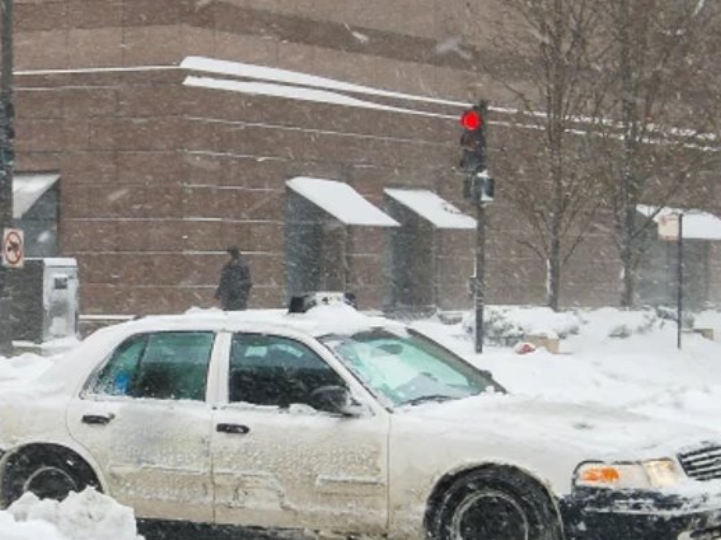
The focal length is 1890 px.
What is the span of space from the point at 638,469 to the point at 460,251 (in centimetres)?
3379

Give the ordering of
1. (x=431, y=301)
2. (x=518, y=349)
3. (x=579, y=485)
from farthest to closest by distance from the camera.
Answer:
(x=431, y=301) → (x=518, y=349) → (x=579, y=485)

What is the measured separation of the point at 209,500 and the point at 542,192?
26585mm

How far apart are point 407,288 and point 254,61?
7711mm

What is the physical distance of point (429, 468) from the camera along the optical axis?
31.9ft

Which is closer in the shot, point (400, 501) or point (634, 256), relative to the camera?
point (400, 501)

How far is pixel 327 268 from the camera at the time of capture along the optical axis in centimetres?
3989

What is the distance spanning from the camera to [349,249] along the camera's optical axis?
3968 centimetres

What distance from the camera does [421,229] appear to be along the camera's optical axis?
139 feet

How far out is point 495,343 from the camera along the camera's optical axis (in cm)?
3133

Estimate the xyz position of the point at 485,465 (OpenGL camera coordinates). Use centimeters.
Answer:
(63, -99, -968)

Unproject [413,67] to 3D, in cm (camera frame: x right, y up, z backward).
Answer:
(113, 443, -4207)

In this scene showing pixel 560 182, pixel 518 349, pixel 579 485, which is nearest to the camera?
pixel 579 485

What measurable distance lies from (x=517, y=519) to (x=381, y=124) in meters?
31.5

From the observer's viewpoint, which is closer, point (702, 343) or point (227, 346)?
point (227, 346)

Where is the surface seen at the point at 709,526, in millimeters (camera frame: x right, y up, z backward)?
(1753, -1304, -9804)

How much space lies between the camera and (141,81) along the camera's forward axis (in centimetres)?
3574

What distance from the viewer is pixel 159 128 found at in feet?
117

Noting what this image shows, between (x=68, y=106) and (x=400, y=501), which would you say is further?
(x=68, y=106)

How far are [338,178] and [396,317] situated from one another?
12.0 ft

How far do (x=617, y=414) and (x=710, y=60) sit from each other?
31.1 meters

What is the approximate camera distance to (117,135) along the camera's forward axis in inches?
1415

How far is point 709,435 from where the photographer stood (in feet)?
33.6
